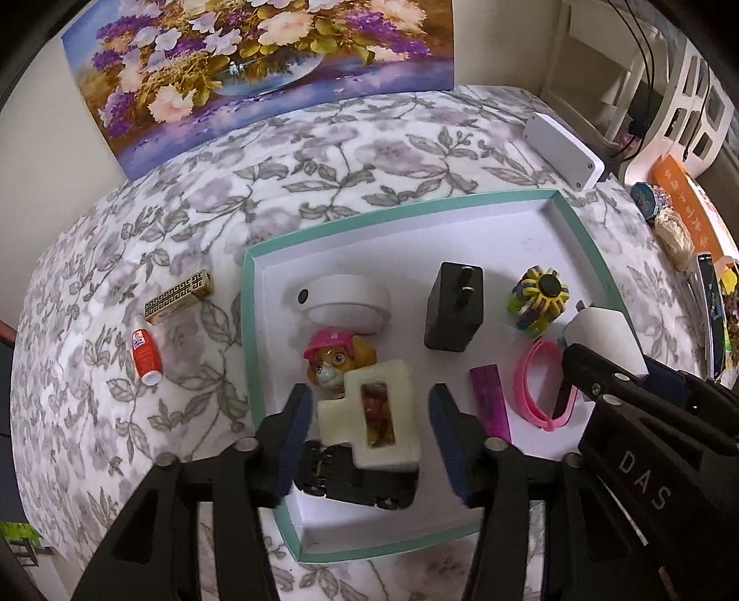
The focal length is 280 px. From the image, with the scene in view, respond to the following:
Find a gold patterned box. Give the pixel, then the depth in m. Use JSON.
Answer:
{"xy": [178, 296], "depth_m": 0.218}

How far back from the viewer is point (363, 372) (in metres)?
0.137

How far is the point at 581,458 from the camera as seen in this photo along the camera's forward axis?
6.1cm

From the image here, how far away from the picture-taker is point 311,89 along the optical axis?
1.034 feet

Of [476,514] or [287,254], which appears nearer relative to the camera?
[476,514]

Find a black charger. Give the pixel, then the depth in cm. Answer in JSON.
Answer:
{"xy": [455, 310], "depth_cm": 15.3}

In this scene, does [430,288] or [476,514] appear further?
[430,288]

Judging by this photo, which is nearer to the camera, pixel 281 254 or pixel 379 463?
pixel 379 463

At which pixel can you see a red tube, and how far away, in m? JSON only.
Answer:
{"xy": [145, 352], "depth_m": 0.198}

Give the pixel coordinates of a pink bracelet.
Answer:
[536,384]

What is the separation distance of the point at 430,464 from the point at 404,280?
136 mm

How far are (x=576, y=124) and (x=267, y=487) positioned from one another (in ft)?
2.123

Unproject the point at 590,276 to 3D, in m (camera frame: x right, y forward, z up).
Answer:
(0.202, 0.199, 0.038)

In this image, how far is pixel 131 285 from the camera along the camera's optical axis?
249 millimetres

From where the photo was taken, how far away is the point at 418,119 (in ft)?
1.000

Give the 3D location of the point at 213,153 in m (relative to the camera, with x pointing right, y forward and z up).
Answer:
(-0.229, 0.321, 0.243)

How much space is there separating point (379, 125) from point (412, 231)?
18.0cm

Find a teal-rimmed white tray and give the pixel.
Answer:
(406, 204)

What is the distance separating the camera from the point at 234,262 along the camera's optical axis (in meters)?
0.242

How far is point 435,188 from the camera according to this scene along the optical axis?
0.255 m

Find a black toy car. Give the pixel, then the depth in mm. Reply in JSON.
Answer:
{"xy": [355, 476], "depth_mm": 146}

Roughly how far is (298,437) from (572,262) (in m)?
0.266

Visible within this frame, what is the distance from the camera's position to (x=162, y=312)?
0.715 feet
